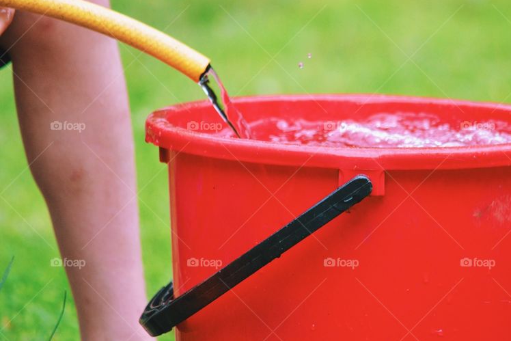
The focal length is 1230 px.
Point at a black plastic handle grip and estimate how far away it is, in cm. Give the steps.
Position in the image: (249, 261)
Opposite edges: (145, 326), (370, 181)
Span in the image = √((370 − 145)² + (326 − 181)²) = 268 px
Physical span ≈ 18.0 cm
Distance from the camera = focal length × physical span ÷ span in the image = 1230 × 18.0 ÷ 268 = 82.6 cm
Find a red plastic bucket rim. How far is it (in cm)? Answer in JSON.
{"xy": [367, 156], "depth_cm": 80.5}
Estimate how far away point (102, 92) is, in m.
1.010
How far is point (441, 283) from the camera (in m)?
0.833
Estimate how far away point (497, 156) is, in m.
0.819
